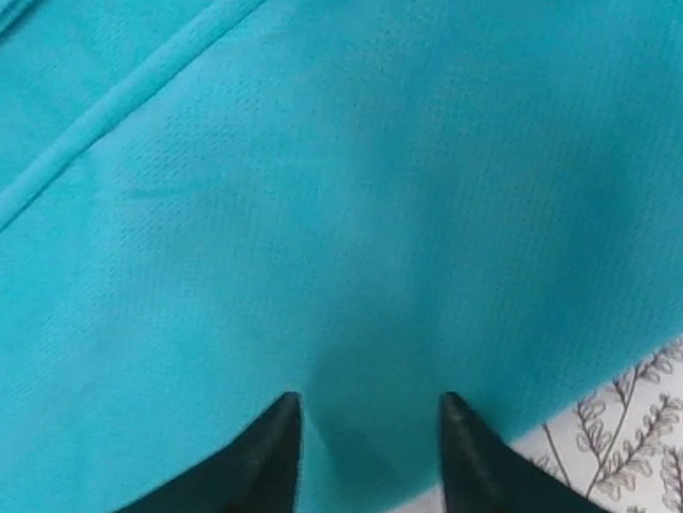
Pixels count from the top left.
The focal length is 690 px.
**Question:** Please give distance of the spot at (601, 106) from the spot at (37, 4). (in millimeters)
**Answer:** Approximately 120 millimeters.

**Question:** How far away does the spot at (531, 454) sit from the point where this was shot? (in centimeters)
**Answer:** It's roughly 15.0 centimeters from the lens.

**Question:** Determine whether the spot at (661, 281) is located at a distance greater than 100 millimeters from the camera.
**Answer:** Yes.

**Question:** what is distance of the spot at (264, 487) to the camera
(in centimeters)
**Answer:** Approximately 9.6 centimeters.

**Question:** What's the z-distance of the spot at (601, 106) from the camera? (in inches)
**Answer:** I'd say 5.3 inches.

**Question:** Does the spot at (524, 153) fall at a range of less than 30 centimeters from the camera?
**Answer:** Yes.

